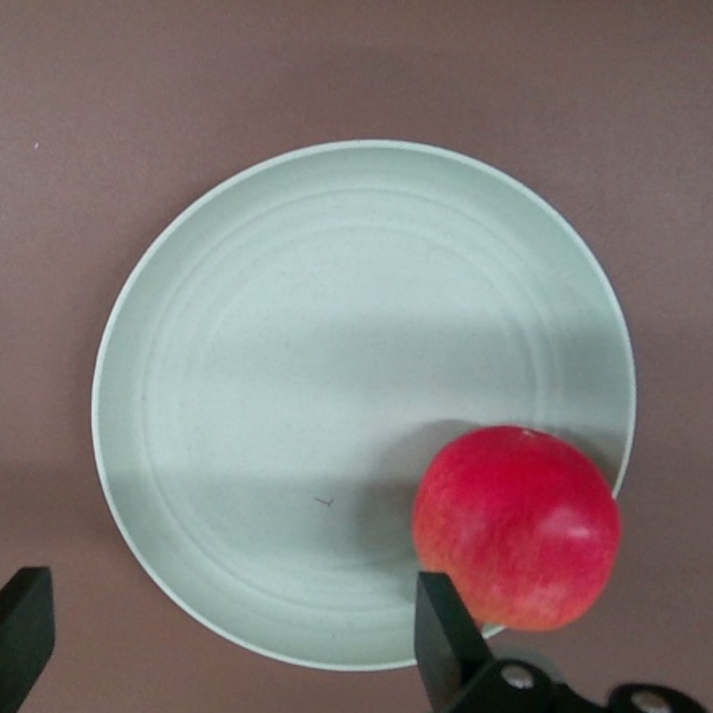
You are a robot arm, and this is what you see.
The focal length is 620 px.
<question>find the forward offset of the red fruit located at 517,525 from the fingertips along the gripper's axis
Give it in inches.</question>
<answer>2.2</answer>
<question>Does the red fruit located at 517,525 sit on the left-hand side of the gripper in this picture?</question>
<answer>no</answer>
